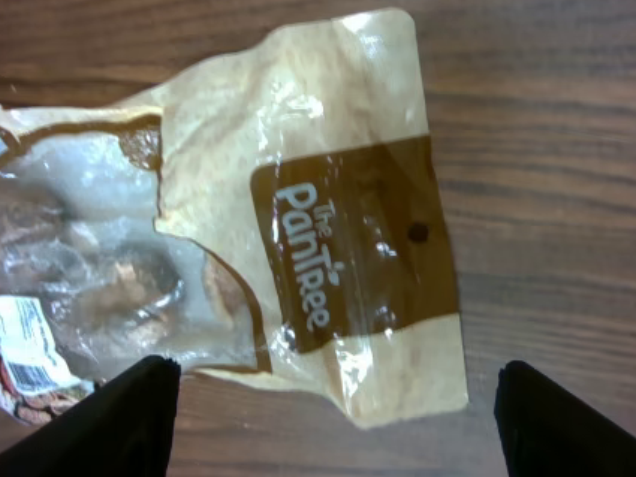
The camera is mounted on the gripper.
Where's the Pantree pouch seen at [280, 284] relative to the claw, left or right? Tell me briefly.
Should be left.

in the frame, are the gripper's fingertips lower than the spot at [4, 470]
No.

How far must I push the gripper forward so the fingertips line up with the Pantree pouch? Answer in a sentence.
It's 67 mm.

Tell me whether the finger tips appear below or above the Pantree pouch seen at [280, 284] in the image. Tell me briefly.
In the image, the finger tips are below the Pantree pouch seen at [280, 284].

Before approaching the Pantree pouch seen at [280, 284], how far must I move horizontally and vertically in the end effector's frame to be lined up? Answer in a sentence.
It's 20 mm to the left and 22 mm down.

